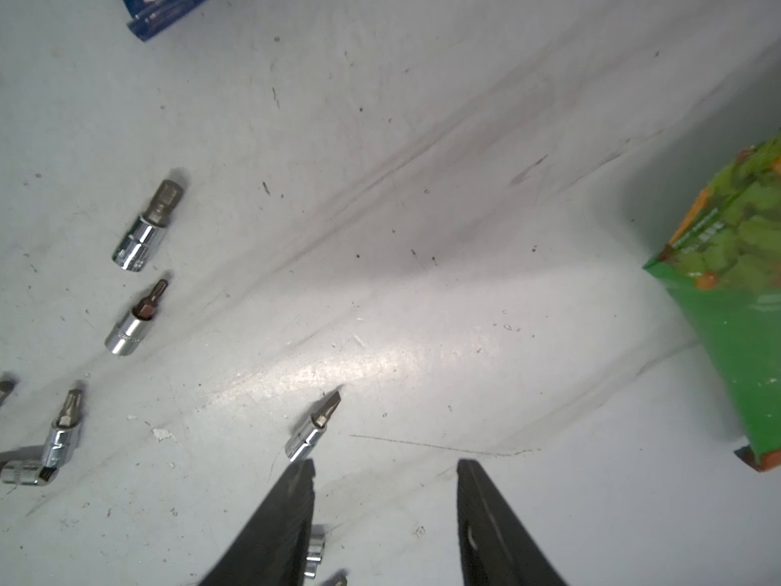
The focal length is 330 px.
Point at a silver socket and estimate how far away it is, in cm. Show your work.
Position in the image: (128, 331)
Endpoints: (113, 353), (139, 318)
Size in pixels = √((139 − 113)² + (353 − 318)²) = 44 px
Actual size ≈ 1.9 cm
Depth = focal length × actual size / size in pixels = 330 × 1.9 / 44 = 14.2 cm
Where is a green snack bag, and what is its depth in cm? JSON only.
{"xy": [761, 267], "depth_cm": 11.6}
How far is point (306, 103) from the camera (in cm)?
12.7
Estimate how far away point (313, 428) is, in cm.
15.6
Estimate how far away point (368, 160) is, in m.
0.13
